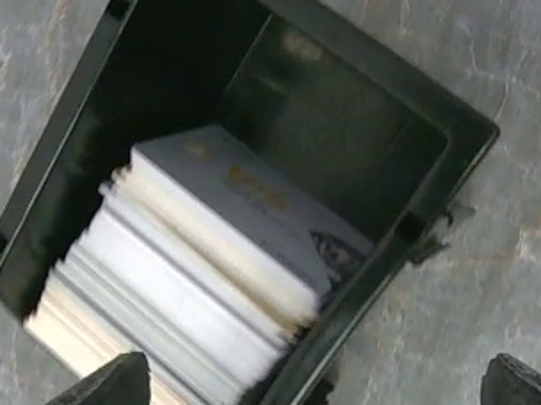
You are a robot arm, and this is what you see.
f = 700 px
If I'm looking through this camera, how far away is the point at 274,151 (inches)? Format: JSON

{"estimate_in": 11.3}

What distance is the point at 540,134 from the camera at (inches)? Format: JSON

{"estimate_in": 9.8}

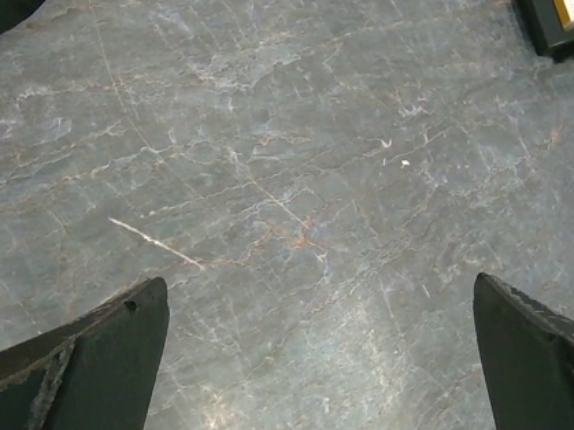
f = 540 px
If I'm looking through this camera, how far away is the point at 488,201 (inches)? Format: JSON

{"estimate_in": 19.9}

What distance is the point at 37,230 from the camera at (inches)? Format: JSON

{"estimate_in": 13.1}

